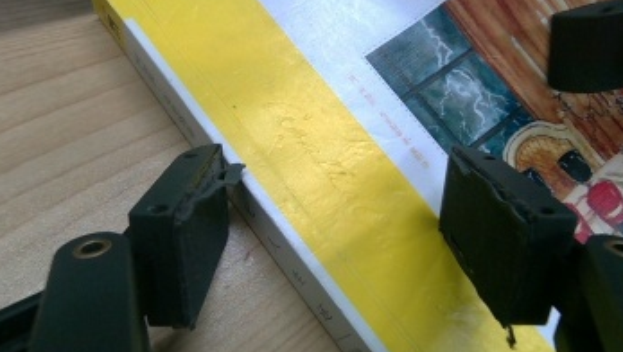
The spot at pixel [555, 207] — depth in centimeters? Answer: 6.8cm
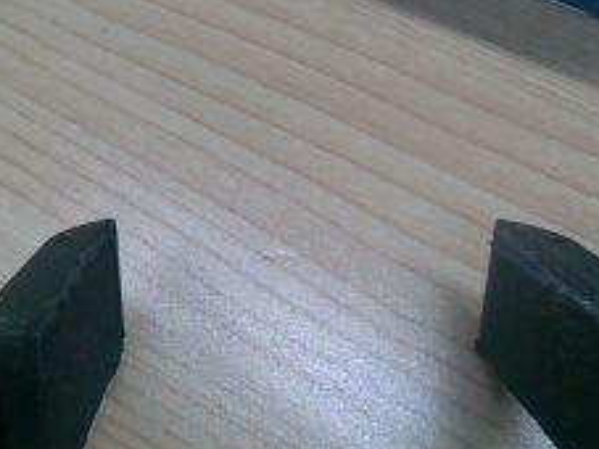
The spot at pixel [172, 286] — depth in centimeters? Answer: 11.1cm
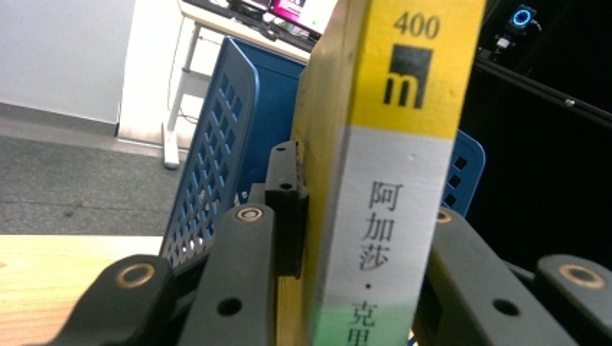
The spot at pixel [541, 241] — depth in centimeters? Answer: 105.2cm
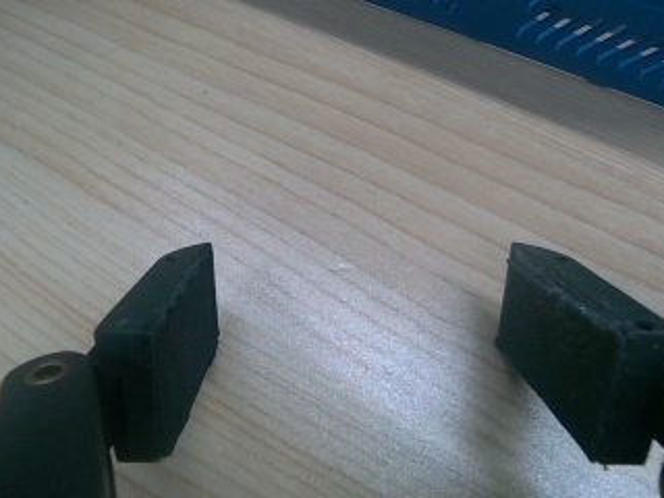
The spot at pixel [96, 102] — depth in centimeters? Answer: 14.4cm
